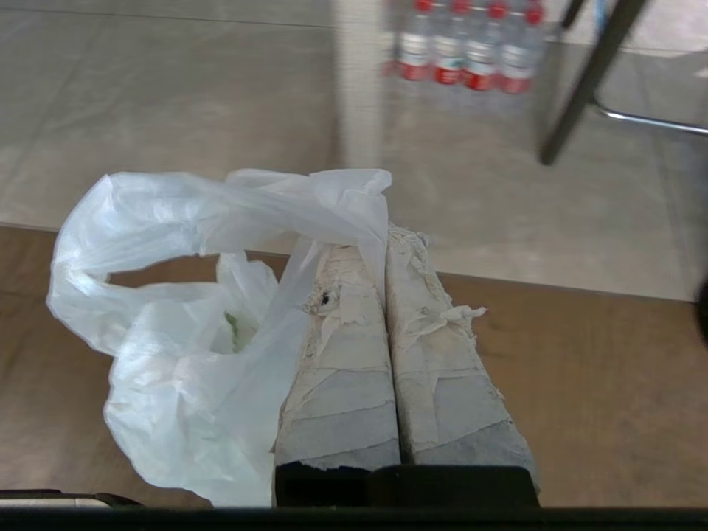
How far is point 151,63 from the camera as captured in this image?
103.3 cm

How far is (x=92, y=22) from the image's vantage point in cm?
111.0

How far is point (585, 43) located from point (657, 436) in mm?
836

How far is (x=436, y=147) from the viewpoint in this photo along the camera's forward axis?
91.3 centimetres

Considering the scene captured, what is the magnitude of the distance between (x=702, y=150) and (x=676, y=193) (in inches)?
5.15

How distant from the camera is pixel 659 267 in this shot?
78.7 cm

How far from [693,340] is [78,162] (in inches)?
43.26

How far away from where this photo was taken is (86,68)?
1026 mm

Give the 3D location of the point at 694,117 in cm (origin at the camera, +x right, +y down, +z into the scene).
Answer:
(66.9, -29.1, 95.6)

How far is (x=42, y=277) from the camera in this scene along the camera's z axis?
2.565 ft

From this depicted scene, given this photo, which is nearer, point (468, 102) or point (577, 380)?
point (577, 380)

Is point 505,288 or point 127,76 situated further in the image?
point 127,76

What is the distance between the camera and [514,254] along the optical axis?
0.798 m

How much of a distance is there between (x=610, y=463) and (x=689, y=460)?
4.19 inches

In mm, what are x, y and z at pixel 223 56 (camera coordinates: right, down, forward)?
(-291, -463, 1043)

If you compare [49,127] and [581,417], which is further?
[49,127]

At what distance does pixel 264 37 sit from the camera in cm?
107.4
